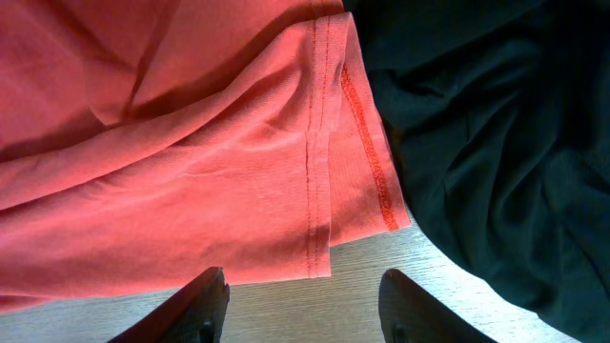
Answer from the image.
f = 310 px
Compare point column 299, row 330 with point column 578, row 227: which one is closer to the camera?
point column 578, row 227
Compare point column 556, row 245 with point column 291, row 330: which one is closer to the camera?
point column 556, row 245
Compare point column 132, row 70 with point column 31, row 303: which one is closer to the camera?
point column 132, row 70
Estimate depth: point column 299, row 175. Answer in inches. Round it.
8
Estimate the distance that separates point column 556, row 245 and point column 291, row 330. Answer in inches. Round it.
8
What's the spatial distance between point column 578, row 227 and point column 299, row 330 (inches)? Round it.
8
